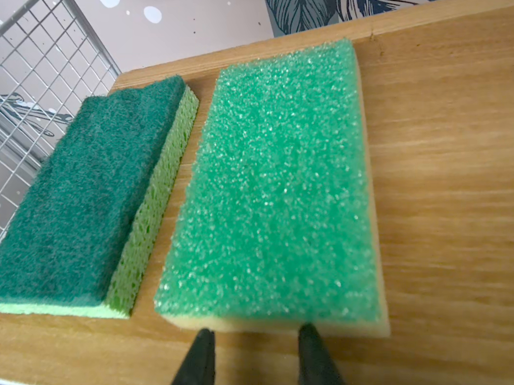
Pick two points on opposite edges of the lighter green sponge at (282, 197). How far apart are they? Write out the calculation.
True size ≈ 6.7 cm
Edges: (180, 209), (370, 187)
Apparent size = √((370 − 180)² + (209 − 187)²) = 191 px
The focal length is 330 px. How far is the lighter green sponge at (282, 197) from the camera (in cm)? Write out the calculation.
Depth = focal length × true size / apparent size = 330 × 6.7 / 191 = 11.6 cm
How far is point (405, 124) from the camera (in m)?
0.14
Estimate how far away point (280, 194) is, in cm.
11.2
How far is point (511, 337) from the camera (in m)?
0.09
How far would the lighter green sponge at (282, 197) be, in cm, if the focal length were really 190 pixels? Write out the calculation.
Depth = focal length × true size / apparent size = 190 × 6.7 / 191 = 6.7 cm
